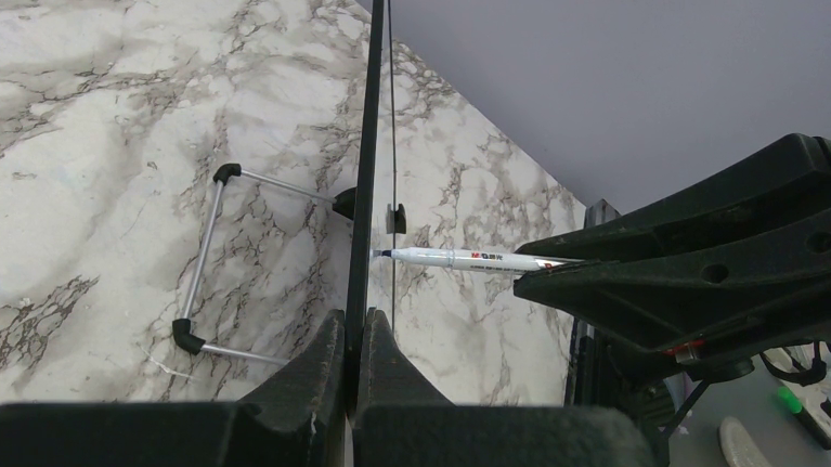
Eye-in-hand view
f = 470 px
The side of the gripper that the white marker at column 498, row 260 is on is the right.
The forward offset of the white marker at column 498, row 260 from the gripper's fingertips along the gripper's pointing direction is 0.06 metres.
